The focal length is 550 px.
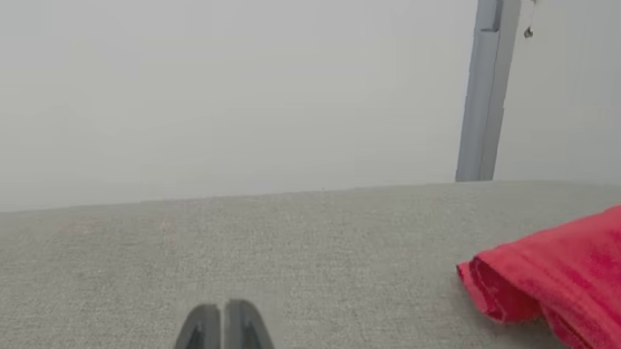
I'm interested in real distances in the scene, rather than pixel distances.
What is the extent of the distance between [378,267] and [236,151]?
0.330m

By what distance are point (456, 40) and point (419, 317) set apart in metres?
0.412

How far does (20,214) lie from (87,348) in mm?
225

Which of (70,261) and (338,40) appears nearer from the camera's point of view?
(70,261)

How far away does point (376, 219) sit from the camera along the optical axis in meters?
0.425

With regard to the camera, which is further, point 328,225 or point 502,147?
point 502,147

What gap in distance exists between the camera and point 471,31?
644 millimetres

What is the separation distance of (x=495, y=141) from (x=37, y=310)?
23.26 inches

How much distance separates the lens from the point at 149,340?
28.3cm

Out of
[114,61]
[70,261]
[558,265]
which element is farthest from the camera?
[114,61]

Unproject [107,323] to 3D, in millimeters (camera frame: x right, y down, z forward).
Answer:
(-114, 85, 295)

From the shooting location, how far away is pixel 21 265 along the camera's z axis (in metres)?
0.353

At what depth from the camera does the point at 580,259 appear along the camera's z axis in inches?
10.47

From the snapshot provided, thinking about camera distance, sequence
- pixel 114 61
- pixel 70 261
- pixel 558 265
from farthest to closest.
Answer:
pixel 114 61 → pixel 70 261 → pixel 558 265

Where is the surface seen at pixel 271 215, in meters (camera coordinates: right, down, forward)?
(-0.030, 0.032, 0.426)

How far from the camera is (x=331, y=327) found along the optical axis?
299mm

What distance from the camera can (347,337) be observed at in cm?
29.2

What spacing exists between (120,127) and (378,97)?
29.4 cm

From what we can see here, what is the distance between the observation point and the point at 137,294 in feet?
1.058

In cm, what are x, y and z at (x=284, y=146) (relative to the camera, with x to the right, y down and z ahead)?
(-3.0, -3.2, 65.7)

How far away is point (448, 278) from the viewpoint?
34.8 cm

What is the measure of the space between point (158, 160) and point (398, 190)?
0.295 m

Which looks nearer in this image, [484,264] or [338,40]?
[484,264]
